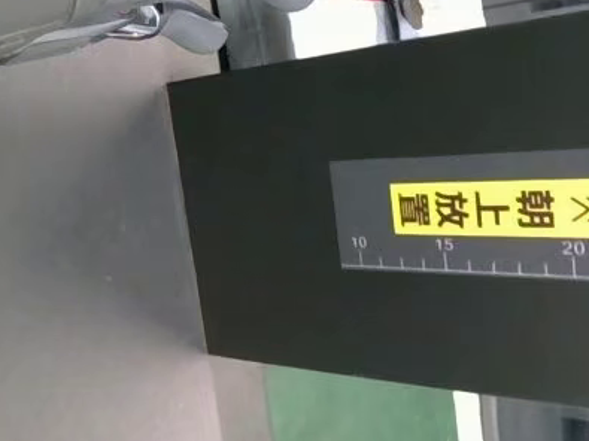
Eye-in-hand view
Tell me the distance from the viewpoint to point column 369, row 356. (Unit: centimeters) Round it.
26
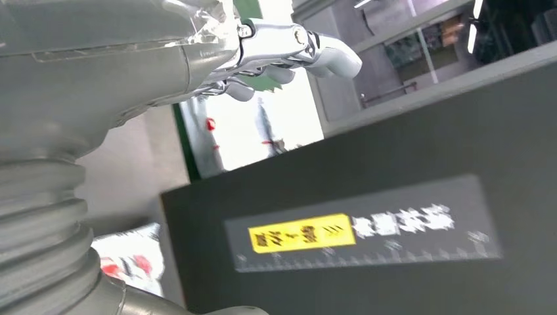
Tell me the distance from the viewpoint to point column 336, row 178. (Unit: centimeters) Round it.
18
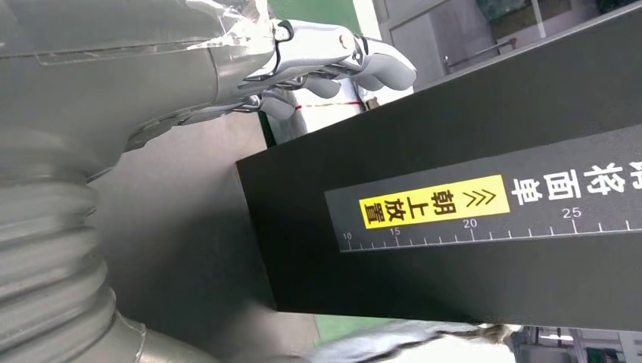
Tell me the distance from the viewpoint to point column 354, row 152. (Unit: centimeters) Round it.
20
